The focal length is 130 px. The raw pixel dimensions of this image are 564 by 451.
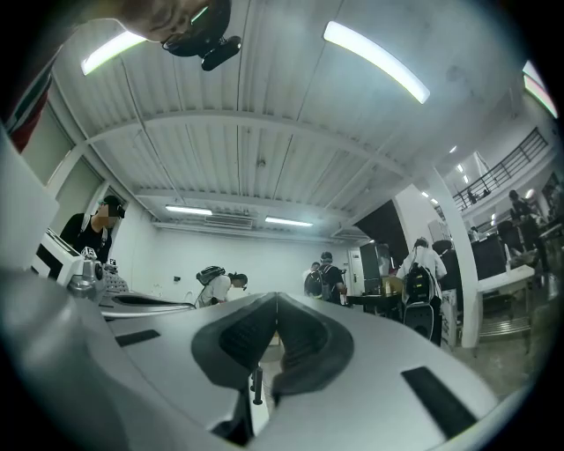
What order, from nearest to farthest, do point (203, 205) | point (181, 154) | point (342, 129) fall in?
1. point (342, 129)
2. point (181, 154)
3. point (203, 205)

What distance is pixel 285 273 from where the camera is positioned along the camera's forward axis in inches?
146.73

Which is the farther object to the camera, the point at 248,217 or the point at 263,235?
the point at 263,235

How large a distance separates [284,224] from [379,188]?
262.3 cm

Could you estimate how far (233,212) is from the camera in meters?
3.342

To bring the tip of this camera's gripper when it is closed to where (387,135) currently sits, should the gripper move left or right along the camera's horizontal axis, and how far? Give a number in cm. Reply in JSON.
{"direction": "right", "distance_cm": 151.6}

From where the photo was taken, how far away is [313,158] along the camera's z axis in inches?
73.57

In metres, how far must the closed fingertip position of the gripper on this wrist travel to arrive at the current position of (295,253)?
4.060

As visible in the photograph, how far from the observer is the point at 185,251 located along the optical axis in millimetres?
3299

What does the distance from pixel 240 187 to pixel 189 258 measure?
101.31 inches

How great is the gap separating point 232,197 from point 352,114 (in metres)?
2.475

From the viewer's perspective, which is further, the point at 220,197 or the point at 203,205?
the point at 203,205

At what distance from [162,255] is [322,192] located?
4587 mm

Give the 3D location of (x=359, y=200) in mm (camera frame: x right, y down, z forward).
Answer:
(1849, -592, 2762)

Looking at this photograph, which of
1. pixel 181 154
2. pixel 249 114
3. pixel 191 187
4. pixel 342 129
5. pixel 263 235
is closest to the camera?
pixel 249 114

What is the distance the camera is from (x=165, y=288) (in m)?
2.732

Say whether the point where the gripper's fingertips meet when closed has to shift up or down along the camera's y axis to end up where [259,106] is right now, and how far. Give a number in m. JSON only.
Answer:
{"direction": "up", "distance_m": 1.400}

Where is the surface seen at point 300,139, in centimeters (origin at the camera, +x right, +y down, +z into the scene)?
(29.2, -116.8, 158.8)

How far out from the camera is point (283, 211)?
3.172 m

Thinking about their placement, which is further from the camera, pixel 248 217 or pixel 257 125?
pixel 248 217

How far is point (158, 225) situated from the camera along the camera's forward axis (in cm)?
302.6

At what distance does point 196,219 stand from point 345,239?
473.1 cm

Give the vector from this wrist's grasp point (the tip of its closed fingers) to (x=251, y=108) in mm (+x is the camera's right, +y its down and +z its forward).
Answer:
(-309, -1391, 1091)

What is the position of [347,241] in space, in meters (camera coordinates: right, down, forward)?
(2.536, 0.593, 4.564)

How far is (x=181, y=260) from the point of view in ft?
10.416

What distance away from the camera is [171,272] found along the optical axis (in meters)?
2.961

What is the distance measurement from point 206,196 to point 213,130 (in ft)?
4.693
